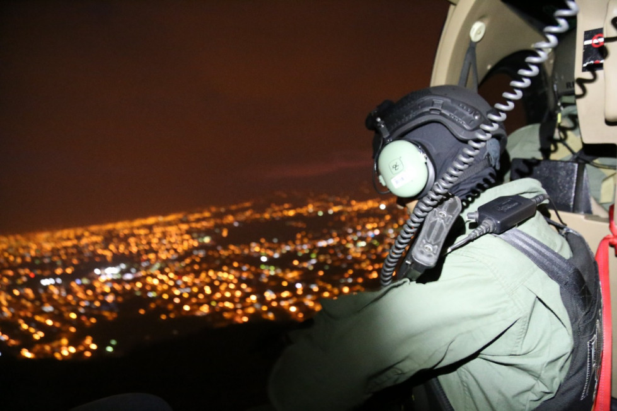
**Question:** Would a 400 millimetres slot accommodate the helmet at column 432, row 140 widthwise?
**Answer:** Yes.

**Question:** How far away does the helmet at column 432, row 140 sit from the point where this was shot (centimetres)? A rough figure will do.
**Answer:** About 77 centimetres.

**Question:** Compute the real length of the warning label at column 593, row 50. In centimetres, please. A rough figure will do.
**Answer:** About 8 centimetres.

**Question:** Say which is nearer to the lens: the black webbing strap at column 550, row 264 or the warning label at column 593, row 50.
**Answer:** The black webbing strap.

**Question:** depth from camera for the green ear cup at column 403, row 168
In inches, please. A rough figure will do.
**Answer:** About 29 inches.

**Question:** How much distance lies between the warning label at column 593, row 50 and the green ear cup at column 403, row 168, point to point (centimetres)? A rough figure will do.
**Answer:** About 42 centimetres.

